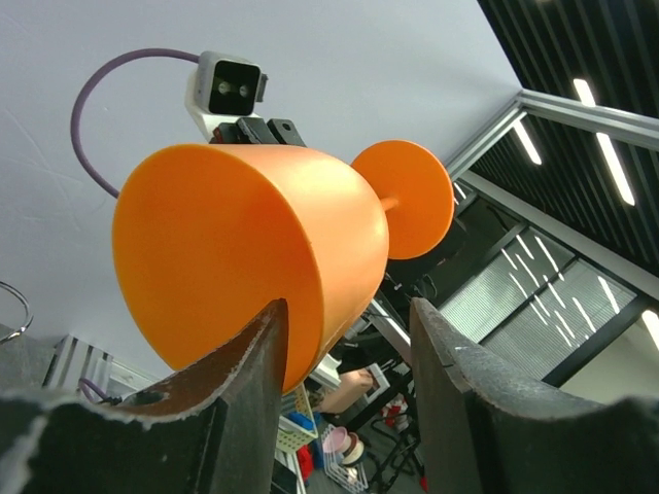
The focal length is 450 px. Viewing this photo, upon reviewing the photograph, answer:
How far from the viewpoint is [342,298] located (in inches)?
6.04

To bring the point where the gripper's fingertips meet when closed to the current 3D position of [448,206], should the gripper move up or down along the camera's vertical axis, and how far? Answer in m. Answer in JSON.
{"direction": "up", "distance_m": 0.042}

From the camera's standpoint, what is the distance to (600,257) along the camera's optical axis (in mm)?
3622

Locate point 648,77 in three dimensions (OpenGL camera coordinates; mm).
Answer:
(1539, 820, -2027)

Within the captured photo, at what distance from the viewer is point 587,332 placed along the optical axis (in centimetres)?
370.8

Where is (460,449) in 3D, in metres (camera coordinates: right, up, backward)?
(0.022, -0.034, -0.074)

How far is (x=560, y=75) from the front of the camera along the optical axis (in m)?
2.632

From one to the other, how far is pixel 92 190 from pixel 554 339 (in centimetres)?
406.8

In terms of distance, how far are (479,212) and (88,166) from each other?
462.7 centimetres

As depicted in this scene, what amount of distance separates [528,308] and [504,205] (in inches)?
42.39

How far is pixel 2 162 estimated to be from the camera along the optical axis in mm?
672

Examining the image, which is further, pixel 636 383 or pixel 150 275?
pixel 636 383

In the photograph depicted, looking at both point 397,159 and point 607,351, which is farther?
point 607,351

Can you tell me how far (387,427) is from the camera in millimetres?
3841

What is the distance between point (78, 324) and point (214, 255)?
2.559ft

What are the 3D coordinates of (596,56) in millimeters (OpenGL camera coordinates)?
(1420, 1016, -2252)

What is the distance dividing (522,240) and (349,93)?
4.152 meters

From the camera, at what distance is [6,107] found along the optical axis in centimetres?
64.3

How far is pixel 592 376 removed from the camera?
361.5 centimetres

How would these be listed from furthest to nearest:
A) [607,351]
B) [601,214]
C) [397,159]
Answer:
[607,351], [601,214], [397,159]

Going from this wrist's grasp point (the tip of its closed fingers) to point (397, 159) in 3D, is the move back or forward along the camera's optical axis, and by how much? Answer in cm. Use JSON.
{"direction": "forward", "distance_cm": 11.5}

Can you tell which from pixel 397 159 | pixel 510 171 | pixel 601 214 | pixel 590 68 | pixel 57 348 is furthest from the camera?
pixel 510 171

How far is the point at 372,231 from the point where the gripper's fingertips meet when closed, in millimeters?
41

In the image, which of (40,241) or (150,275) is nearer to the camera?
(150,275)

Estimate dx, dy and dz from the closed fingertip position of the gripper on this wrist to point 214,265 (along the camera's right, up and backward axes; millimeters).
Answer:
(-50, 12, -16)

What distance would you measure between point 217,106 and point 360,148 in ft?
1.596

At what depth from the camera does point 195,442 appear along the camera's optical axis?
0.181ft
